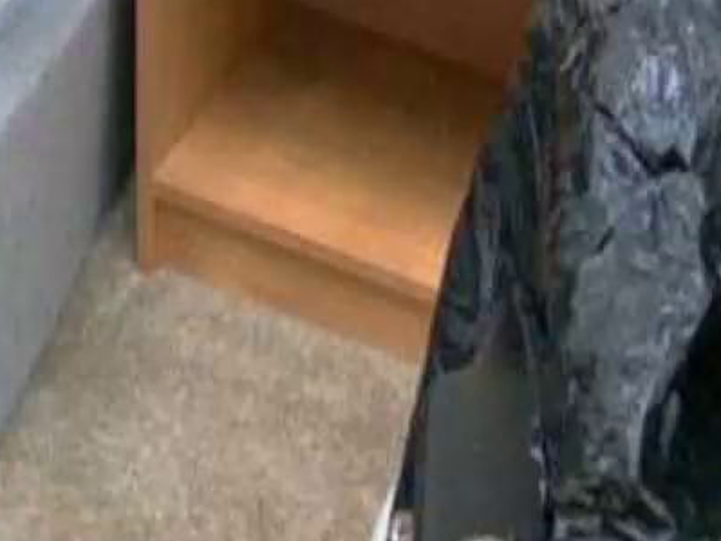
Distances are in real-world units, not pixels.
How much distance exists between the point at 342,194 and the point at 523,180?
1.971 feet

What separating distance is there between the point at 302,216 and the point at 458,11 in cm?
28.5

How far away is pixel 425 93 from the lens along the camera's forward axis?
856 millimetres

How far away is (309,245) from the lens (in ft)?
2.255

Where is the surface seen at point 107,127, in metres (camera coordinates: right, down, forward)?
(-0.185, -0.078, 0.700)

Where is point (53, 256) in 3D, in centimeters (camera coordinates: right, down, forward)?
(-20.4, -0.6, 63.5)

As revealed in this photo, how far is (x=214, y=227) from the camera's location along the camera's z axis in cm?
71.2

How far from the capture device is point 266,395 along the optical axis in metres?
0.664

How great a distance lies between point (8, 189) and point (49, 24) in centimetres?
9.1

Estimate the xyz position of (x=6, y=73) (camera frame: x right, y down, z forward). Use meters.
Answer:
(-0.200, -0.083, 0.546)

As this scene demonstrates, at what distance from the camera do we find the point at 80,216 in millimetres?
676

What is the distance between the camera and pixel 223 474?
0.611 m

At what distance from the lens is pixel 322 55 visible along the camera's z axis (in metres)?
0.870

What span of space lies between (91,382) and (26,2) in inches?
7.61

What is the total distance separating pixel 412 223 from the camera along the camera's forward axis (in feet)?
2.349

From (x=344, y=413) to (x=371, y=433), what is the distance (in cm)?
2.4

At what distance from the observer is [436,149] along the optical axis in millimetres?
790
